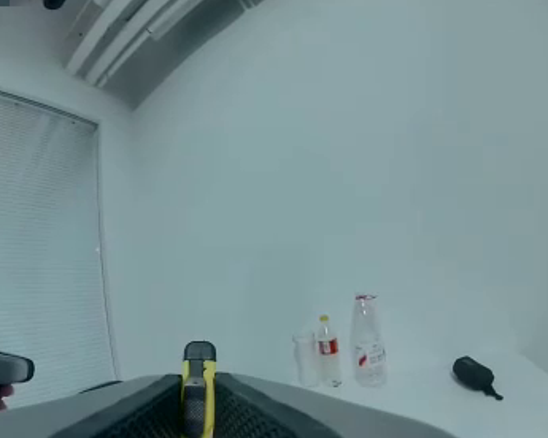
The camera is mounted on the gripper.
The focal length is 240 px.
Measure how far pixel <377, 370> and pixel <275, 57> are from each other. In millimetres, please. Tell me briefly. The distance is about 1378 mm.
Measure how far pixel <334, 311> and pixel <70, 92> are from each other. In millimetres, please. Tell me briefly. The distance is about 1957 mm.
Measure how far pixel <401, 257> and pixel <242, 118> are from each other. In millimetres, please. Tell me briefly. The distance is about 912 mm.
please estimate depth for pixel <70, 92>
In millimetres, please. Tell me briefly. Pixel <70, 92> sits about 1154 mm away.
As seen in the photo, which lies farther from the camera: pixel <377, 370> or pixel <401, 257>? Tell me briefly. Pixel <401, 257> lies farther out.
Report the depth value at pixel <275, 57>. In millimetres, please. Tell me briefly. Somewhere near 1137 mm.
